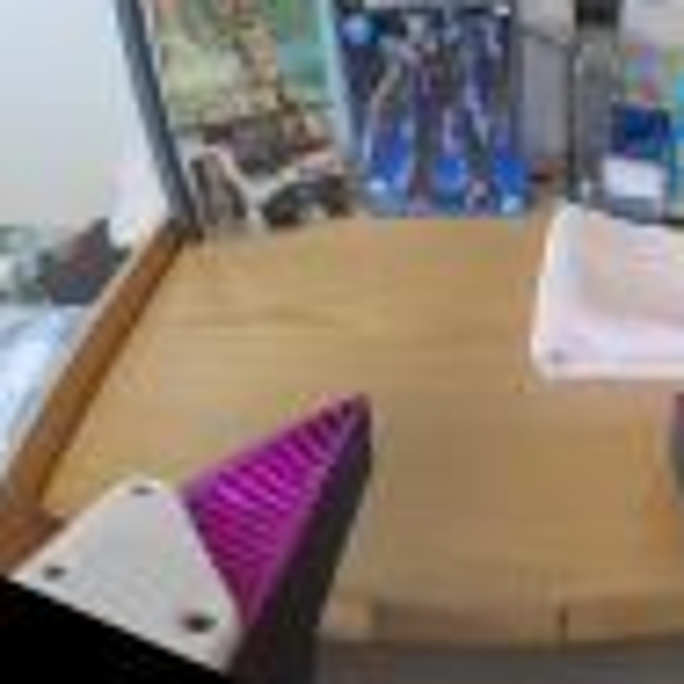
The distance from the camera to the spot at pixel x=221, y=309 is 0.708 m.
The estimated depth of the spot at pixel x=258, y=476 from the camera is 0.130 m.
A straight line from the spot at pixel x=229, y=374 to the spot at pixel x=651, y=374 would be 0.394 m long.
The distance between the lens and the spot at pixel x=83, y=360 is 0.642 m.
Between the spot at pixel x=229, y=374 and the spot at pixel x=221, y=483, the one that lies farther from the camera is the spot at pixel x=229, y=374.
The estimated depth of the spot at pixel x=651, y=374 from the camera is 0.508 m.
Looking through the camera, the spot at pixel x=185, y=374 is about 0.642 m away.
